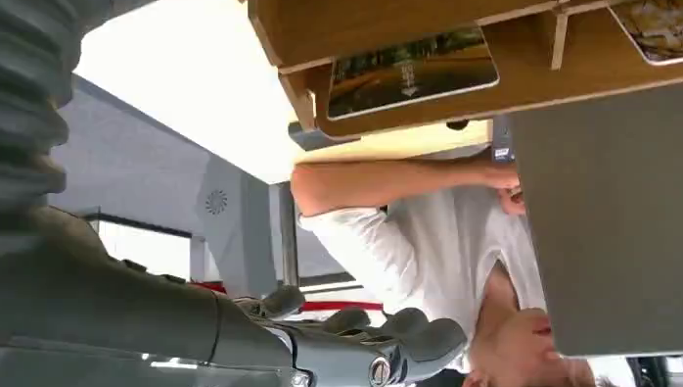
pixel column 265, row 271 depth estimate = 140.3 cm
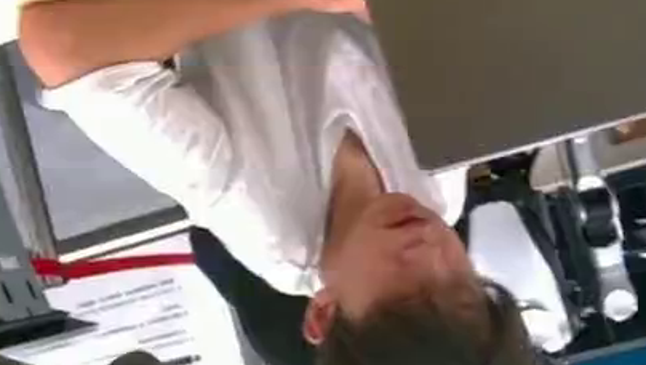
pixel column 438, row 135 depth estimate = 34.3 cm
